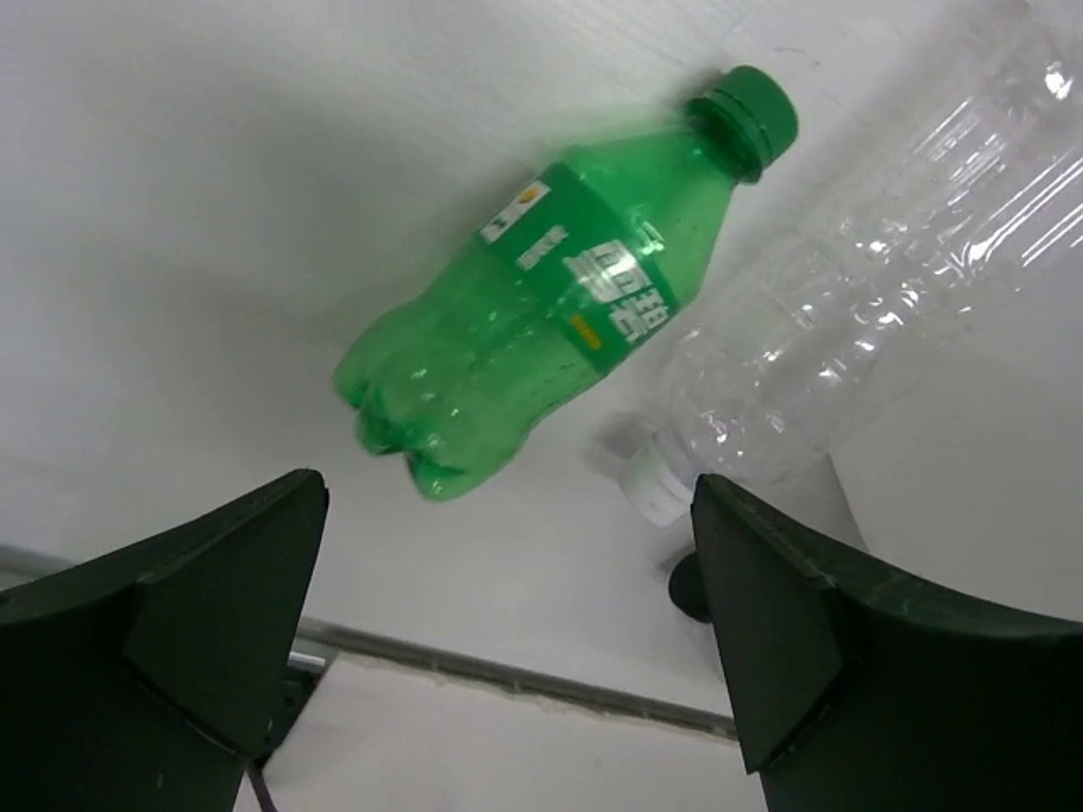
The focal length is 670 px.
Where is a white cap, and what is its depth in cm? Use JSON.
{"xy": [652, 486], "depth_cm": 24.8}
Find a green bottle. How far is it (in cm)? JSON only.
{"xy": [550, 295], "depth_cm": 18.4}
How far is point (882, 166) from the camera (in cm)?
23.2
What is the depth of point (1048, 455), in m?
0.203
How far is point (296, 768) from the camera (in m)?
0.394
